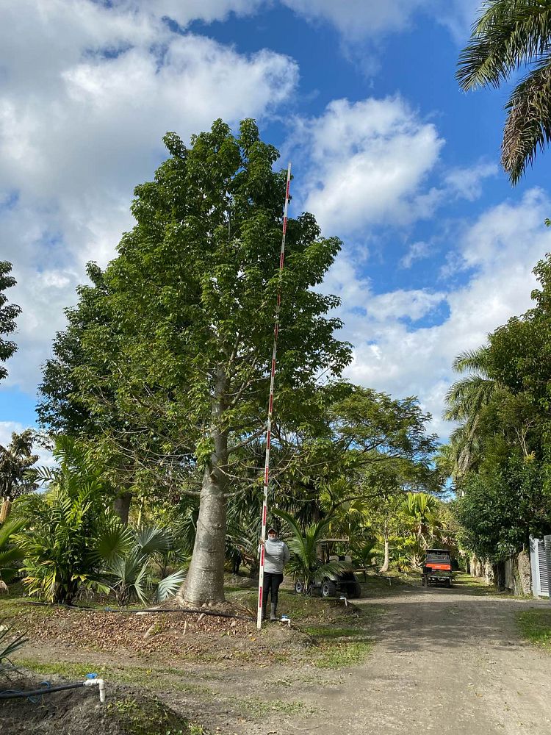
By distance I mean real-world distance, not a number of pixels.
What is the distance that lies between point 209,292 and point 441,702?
7275mm

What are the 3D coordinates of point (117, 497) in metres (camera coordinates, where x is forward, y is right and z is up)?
(15.95, -4.54, -3.74)

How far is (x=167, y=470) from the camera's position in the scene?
12.7 m

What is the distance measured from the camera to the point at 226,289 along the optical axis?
10.4m

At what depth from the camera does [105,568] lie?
11.8 metres

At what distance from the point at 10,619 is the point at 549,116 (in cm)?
1614

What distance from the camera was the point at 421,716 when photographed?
18.9 feet

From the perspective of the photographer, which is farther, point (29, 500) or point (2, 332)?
point (2, 332)

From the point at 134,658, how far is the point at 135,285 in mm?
7041

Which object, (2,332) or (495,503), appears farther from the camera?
(495,503)

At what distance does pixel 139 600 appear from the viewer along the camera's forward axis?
12.3 meters

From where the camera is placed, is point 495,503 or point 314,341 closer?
point 314,341

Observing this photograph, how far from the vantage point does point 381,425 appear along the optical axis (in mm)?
17828

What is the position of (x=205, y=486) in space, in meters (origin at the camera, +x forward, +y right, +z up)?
(11.27, -1.42, -2.40)

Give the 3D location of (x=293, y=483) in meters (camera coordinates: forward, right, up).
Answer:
(13.37, 0.43, -2.80)

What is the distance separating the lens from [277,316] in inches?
424

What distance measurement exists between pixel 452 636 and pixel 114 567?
23.4ft

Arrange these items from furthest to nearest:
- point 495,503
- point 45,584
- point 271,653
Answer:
point 495,503
point 45,584
point 271,653

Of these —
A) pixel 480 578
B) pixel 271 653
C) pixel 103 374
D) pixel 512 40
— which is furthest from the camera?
pixel 480 578

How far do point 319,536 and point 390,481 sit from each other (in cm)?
341

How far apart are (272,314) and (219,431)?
2598 mm

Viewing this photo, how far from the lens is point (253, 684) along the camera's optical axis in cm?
681

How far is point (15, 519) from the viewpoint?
1205cm
